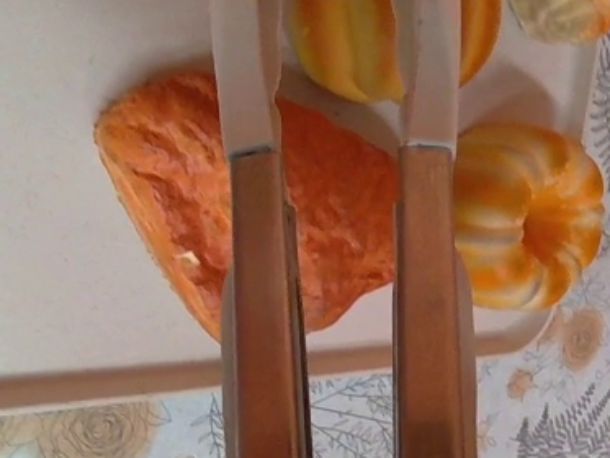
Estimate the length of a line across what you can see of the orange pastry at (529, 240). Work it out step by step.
Physical size ≈ 8.1 cm
Edges: (529, 126), (529, 308)
Size in the image = 308 - 126 = 182 px
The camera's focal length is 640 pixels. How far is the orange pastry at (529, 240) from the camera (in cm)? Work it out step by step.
Depth = focal length · physical size / size in the image = 640 · 8.1 / 182 = 28.5 cm
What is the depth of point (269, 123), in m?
0.087
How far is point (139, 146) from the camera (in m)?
0.205
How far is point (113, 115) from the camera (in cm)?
20.5
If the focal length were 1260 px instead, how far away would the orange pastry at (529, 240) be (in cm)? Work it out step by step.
Depth = focal length · physical size / size in the image = 1260 · 8.1 / 182 = 56.1 cm
